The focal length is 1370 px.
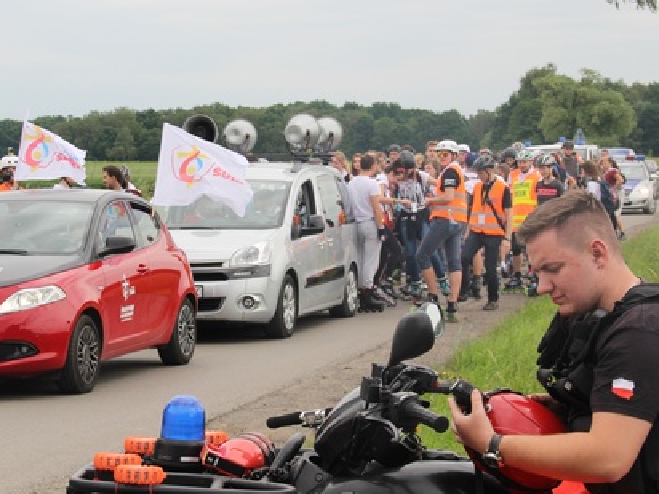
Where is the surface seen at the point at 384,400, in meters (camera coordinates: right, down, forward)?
(0.14, 0.38, 3.42)

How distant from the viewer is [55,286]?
10987mm

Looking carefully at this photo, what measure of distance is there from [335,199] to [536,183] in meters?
4.27

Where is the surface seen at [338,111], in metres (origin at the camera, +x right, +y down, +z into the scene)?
(0.26, -4.07, 40.99)

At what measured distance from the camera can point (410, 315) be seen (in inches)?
135

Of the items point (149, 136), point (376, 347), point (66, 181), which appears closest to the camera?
point (376, 347)

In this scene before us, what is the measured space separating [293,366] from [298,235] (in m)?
3.36

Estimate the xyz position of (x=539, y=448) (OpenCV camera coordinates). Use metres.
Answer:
(0.50, 0.48, 3.26)

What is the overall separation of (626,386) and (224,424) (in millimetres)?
6597

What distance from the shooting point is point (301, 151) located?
21415 millimetres

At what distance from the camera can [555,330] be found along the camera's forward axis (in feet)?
12.2

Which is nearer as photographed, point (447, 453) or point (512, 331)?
point (447, 453)

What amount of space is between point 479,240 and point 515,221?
2451 millimetres

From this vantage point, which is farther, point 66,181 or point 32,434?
point 66,181

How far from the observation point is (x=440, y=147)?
723 inches

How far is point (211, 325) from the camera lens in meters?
16.6

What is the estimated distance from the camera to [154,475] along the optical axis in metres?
3.27

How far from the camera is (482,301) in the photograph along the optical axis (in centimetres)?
1984

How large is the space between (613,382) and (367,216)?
50.1 ft

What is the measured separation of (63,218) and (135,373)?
1.67m

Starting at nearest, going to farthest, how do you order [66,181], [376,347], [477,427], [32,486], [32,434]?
[477,427]
[32,486]
[32,434]
[376,347]
[66,181]

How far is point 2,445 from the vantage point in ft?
29.7
